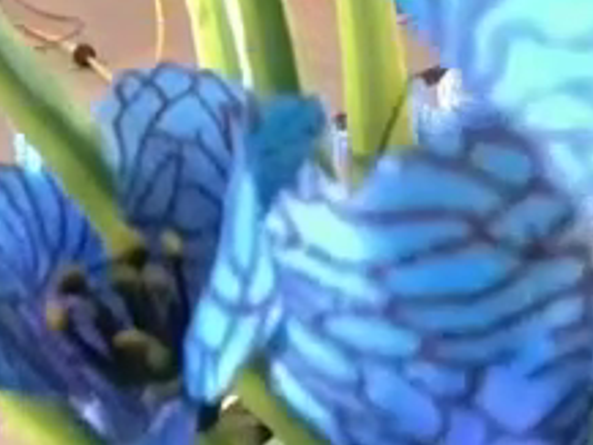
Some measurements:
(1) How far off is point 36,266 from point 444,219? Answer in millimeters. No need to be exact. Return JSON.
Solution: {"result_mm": 46}
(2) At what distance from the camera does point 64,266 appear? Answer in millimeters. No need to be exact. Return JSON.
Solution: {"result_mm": 96}
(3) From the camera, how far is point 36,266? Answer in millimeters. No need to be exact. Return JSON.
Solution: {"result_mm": 96}
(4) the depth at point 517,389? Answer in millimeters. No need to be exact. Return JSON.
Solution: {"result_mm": 73}
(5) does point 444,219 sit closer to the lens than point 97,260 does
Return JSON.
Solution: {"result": true}
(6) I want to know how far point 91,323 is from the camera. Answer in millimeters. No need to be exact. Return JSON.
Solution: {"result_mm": 94}
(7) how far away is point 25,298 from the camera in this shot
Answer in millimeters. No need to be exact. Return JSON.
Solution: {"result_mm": 95}
